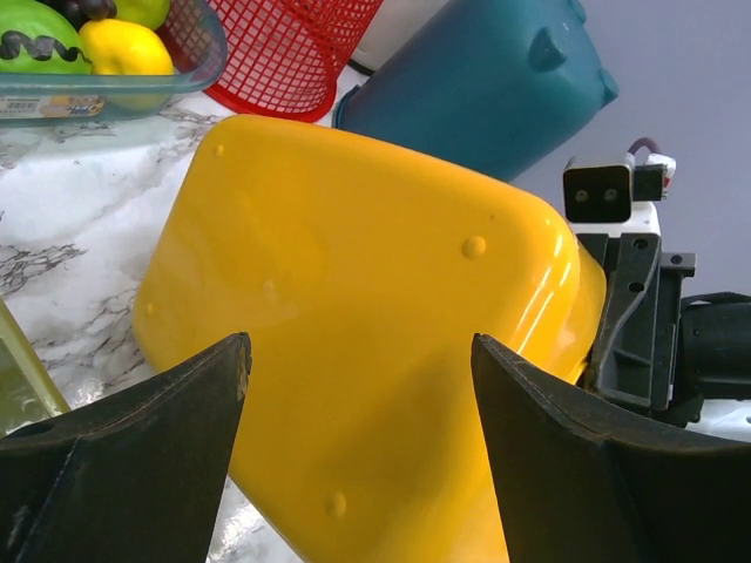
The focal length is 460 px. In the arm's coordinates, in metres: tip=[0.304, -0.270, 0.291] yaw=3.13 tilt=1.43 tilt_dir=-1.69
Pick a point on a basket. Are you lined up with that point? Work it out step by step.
Basket: at (32, 99)
Going straight down, the gripper lands at: (271, 390)
Error right in the image: about -0.144 m
Error up in the image: about 0.220 m
Image right, in the arm's axes = (cos(yaw), sin(yaw)) = (cos(3.13), sin(3.13)) = (-1.000, 0.012)
Image up, in the arm's axes = (-sin(yaw), cos(yaw)) = (-0.012, -1.000)
Move = error right * image right + error up * image up = -0.144 * (-1.000, 0.012) + 0.220 * (-0.012, -1.000) = (0.141, -0.222) m
Target = tip + move = (0.304, -0.270) + (0.141, -0.222) = (0.445, -0.492) m
Length of the move = sqrt(0.141^2 + (-0.222)^2) = 0.263 m
Lined up (within 0.02 m)? 0.263 >= 0.02, so no
